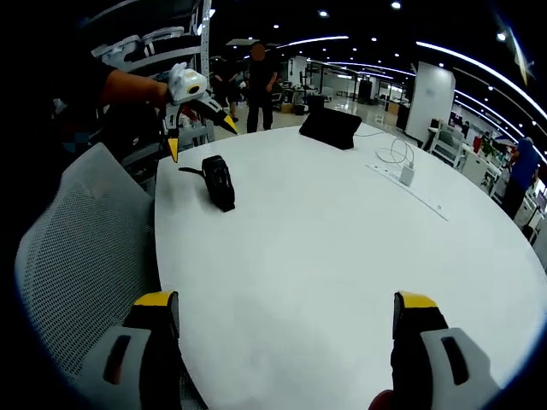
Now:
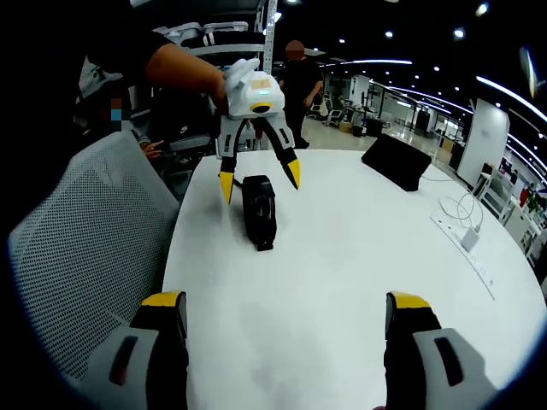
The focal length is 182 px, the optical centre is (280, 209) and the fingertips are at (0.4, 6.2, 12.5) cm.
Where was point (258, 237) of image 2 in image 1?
[222, 201]
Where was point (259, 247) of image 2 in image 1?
[224, 209]
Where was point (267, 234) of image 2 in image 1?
[229, 198]
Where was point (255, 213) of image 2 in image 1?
[216, 182]
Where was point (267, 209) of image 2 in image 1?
[224, 177]
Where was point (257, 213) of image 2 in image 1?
[218, 181]
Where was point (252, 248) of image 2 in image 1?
[218, 212]
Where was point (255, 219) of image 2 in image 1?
[217, 187]
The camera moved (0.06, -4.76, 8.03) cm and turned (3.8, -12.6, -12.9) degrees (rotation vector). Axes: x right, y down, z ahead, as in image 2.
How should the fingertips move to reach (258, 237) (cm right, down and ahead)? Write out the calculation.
In image 1: (222, 201)
Lens distortion: small
Corrected for the turn = (222, 201) rotated by (-3.8, 12.6, 12.9) degrees = (265, 205)
Disparity in y = 205 - 237 = -32 px
Pixels from centre = 205 - 209 = -4 px
Depth = (focal length · move down - pixels from centre · move ahead) / disparity = (182 · (-4.76) - (-4) · 8.03) / (-32) = (-866.32 - (-32.12)) / (-32) = -834.2 / (-32) = 26.1 cm
Right of the camera = (x - centre x) · depth / focal length = (258 - 280) · 26.1 / 182 = -3.2 cm
Down from the camera = (y - centre y) · depth / focal length = (237 - 209) · 26.1 / 182 = 4.0 cm
Offset = (right, down, depth) - fingertips = (-3.2, 4.0, 26.1) - (0.4, 6.2, 12.5) = (-3.6, -2.2, 13.6) cm
Between the fingers? no
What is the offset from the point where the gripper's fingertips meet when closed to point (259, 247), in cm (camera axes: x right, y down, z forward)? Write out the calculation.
In image 1: (224, 209)
Lens distortion: small
Corrected for the turn = (224, 209) rotated by (-3.8, 12.6, 12.9) degrees = (265, 213)
Disparity in y = 213 - 247 = -34 px
Pixels from centre = 213 - 209 = 4 px
Depth = (focal length · move down - pixels from centre · move ahead) / disparity = (182 · (-4.76) - 4 · 8.03) / (-34) = (-866.32 - 32.12) / (-34) = -898.44 / (-34) = 26.4 cm
Right of the camera = (x - centre x) · depth / focal length = (259 - 280) · 26.4 / 182 = -3.0 cm
Down from the camera = (y - centre y) · depth / focal length = (247 - 209) · 26.4 / 182 = 5.5 cm
Offset = (right, down, depth) - fingertips = (-3.0, 5.5, 26.4) - (0.4, 6.2, 12.5) = (-3.4, -0.7, 13.9) cm
Between the fingers? no
